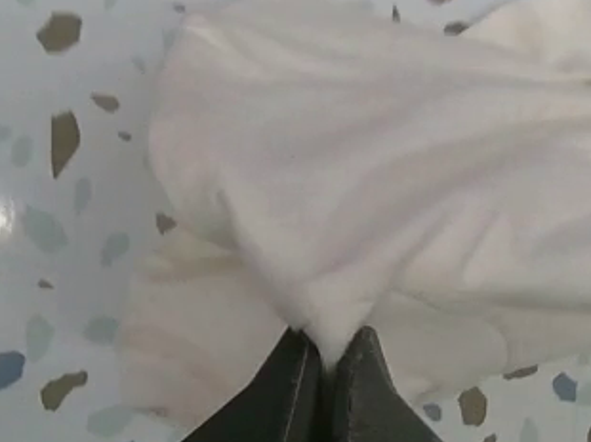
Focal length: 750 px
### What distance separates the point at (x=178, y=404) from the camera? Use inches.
11.9 inches from the camera.

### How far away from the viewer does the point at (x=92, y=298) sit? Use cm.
Estimated at 30.3 centimeters.

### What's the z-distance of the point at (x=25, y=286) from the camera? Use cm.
Approximately 29.8 centimeters.

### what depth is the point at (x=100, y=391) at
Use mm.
Depth: 300 millimeters.

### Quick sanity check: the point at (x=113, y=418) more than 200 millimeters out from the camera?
Yes.

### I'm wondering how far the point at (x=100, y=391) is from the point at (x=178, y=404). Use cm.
It comes to 3.1 centimeters.

